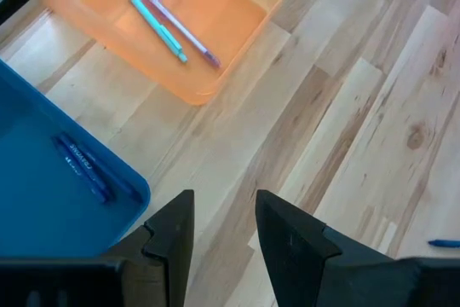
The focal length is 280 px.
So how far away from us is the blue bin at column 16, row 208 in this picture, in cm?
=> Somewhere near 26.4 centimeters.
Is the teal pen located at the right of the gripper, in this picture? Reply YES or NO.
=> NO
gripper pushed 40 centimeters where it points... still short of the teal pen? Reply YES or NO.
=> NO
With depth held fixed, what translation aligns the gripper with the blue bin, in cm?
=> That's 19.3 centimeters to the left and 8.3 centimeters down.
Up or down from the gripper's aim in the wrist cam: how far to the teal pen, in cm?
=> Shift 6.7 centimeters up to line up.
